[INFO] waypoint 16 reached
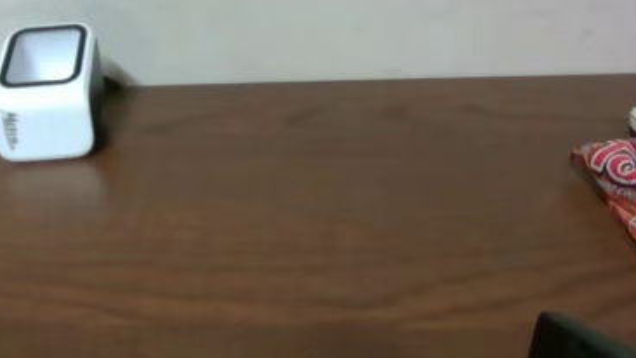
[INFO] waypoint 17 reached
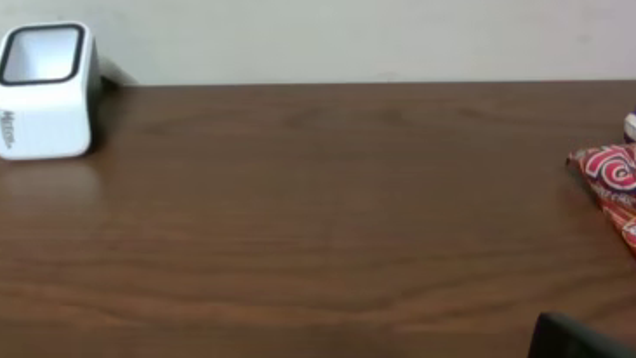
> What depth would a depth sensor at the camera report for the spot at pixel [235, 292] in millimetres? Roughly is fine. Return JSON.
{"estimate_mm": 340}
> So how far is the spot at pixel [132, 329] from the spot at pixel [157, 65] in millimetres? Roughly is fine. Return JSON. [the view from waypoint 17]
{"estimate_mm": 357}
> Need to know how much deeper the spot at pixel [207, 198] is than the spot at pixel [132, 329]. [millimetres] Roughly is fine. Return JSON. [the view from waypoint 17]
{"estimate_mm": 114}
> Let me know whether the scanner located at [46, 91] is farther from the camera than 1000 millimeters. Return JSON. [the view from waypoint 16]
{"estimate": false}
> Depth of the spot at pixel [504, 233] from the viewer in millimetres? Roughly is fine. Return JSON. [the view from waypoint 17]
{"estimate_mm": 403}
